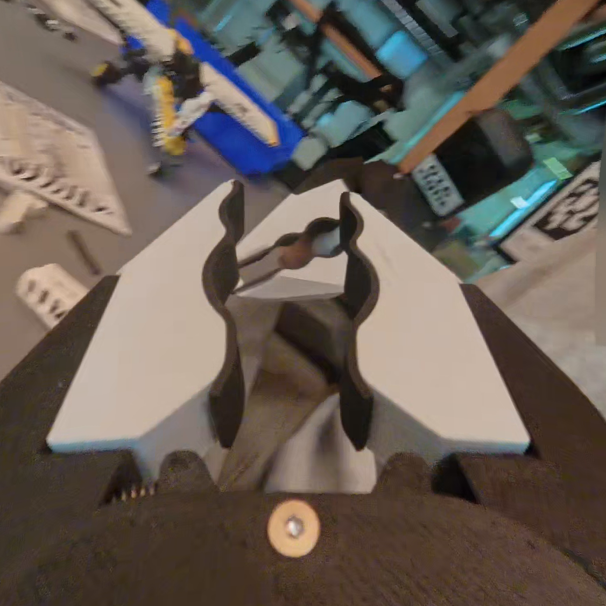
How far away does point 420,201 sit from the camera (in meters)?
0.30

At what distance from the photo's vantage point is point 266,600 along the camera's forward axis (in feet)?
0.17

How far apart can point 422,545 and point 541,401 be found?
33 mm

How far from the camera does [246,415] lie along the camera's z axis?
25.8cm

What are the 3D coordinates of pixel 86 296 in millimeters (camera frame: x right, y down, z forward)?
(-44, -3, 90)

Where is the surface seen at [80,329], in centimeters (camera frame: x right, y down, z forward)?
(-4.2, 0.4, 8.3)

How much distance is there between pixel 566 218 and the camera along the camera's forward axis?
34.50 inches

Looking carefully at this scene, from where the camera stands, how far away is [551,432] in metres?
0.07

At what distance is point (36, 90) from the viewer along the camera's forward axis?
334 millimetres

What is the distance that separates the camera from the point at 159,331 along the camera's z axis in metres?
0.08

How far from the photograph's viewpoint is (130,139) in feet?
1.34

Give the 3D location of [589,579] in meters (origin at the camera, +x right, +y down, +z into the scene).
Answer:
(0.031, 0.028, 0.053)

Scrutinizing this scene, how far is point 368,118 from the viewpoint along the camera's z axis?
3.41 meters
